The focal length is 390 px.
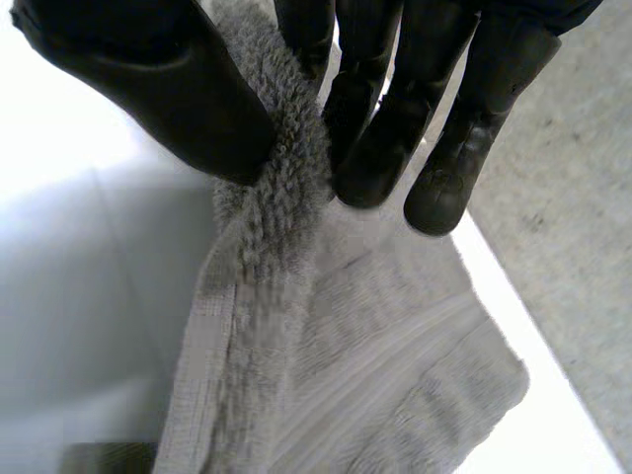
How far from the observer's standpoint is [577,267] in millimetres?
515

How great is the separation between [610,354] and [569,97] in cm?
34.0

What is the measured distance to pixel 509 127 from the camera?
1.817 feet

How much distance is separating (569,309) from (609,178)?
0.179 metres

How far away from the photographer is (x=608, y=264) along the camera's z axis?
49.5 centimetres

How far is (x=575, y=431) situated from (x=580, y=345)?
4.30 inches

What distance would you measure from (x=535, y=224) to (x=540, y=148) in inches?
4.14

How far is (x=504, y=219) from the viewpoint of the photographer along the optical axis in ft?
1.851

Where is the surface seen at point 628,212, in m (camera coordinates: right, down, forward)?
(0.394, -0.026, 0.480)

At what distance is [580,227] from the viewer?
0.511 m

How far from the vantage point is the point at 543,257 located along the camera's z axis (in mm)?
537

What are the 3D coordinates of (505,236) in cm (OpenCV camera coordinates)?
(28.1, 0.4, 56.5)

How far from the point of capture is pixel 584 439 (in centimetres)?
48.0

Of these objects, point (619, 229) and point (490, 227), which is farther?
point (490, 227)

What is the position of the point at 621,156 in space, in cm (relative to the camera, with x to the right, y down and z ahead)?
(38.6, -9.7, 48.1)

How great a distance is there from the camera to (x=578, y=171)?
0.508 m

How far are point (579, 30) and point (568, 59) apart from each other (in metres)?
0.037

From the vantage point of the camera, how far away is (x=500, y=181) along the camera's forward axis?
0.565 meters

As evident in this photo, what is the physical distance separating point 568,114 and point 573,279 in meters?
0.221
